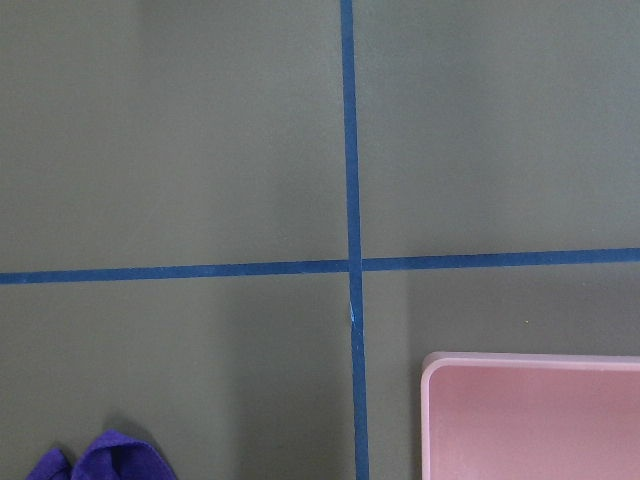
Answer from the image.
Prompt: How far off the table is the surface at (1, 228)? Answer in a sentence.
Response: Measured up from the table, the surface at (1, 228) is at 0.0 inches.

